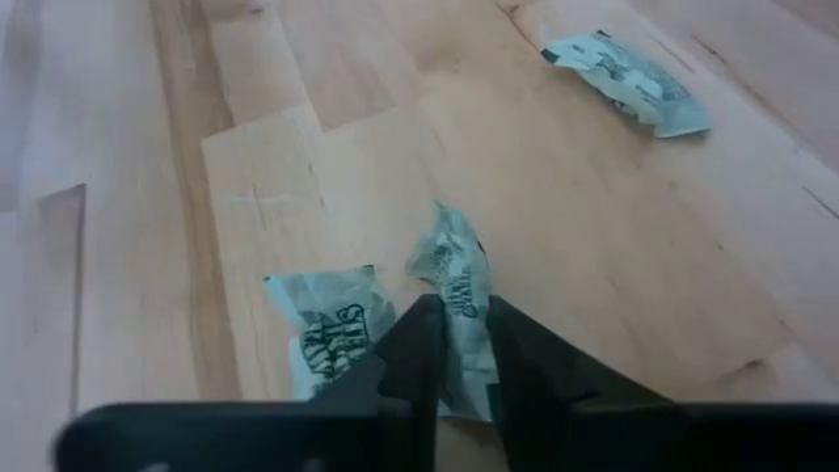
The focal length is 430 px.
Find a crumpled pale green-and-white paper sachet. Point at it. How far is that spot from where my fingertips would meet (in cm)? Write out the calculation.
Where the fingertips would meet: at (462, 314), depth ~ 11.0 cm
Crumpled pale green-and-white paper sachet: at (452, 268), depth ~ 10.7 cm
Forward = object depth - fingertip depth = 10.7 - 11.0 = -0.3 cm
Right of the fingertips ~ -0.3 cm
Down from the fingertips ~ -1.2 cm
Straight-line distance = sqrt(forward**2 + right**2 + down**2) = sqrt((-0.3)**2 + (-0.3)**2 + (-1.2)**2) = 1.3 cm
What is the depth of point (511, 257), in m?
0.120
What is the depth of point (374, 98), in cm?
15.9
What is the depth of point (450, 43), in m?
0.170
